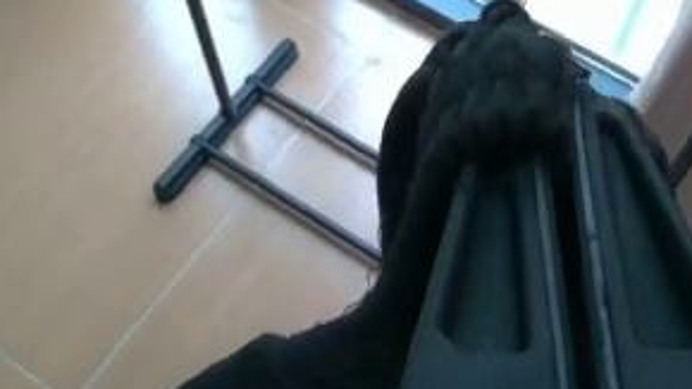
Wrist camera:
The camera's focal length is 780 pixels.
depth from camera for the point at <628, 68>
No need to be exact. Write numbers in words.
One hundred fifty centimetres.
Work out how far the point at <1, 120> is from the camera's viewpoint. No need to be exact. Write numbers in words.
One hundred sixty-one centimetres.
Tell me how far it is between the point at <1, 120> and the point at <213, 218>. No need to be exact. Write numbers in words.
Forty-six centimetres.
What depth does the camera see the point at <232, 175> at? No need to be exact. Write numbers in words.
One hundred fifty-three centimetres.
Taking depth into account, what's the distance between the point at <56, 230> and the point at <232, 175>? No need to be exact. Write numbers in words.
Thirty-two centimetres.
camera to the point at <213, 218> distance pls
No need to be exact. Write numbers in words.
One hundred fifty centimetres.
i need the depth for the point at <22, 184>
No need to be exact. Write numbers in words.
One hundred fifty-five centimetres.
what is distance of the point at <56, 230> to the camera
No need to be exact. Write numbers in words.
One hundred fifty-one centimetres.
